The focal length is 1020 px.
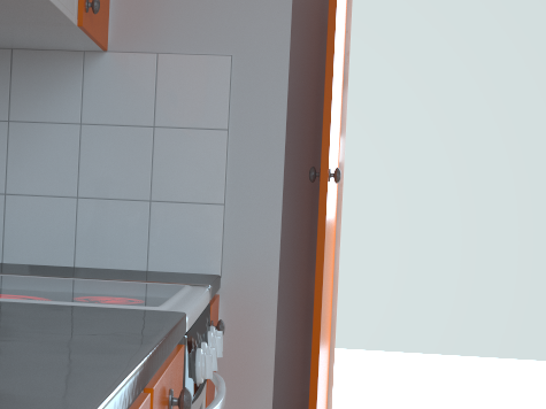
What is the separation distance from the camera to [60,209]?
8.36 feet

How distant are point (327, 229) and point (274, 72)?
16.5 inches

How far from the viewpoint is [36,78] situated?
2550 millimetres

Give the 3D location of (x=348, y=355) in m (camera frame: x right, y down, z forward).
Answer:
(1.15, 2.33, 15.84)

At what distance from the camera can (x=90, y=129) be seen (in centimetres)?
255

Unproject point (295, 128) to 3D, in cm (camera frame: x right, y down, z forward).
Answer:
(7, -26, 347)

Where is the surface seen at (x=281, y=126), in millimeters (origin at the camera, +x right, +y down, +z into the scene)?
(18, -193, 2554)

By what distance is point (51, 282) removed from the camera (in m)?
2.03

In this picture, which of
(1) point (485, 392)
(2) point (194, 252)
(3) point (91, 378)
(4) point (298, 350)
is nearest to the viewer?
(3) point (91, 378)

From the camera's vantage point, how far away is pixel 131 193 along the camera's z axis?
2.55 m

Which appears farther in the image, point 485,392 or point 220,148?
point 485,392

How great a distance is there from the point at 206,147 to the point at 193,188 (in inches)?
4.3

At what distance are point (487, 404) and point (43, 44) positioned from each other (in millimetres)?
10594

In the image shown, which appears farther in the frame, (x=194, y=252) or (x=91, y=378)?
(x=194, y=252)

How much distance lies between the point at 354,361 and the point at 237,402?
1289 cm

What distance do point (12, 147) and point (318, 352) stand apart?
0.93 metres

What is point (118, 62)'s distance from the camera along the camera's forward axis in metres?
2.55

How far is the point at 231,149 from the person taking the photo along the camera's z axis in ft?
8.38

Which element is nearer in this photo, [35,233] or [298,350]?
[35,233]

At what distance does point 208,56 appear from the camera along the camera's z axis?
255cm

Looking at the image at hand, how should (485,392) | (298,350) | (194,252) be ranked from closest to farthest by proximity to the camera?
(194,252)
(298,350)
(485,392)

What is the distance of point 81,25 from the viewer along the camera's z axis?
2207 mm

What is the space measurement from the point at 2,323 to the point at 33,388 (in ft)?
1.52
